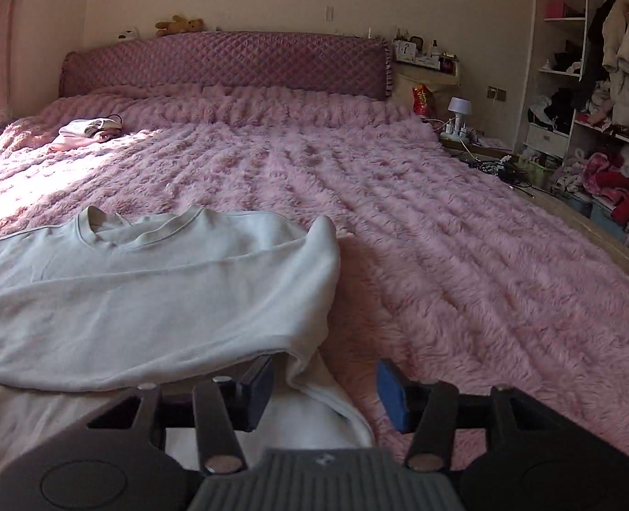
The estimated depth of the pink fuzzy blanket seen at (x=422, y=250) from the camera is 407mm.
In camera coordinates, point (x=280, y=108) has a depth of 1480mm.
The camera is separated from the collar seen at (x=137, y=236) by 388mm.
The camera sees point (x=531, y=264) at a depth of 391mm.
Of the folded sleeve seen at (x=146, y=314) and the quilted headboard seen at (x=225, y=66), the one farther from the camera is the quilted headboard.
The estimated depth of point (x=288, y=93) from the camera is 1661mm.
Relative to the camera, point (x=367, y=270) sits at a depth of 351mm.
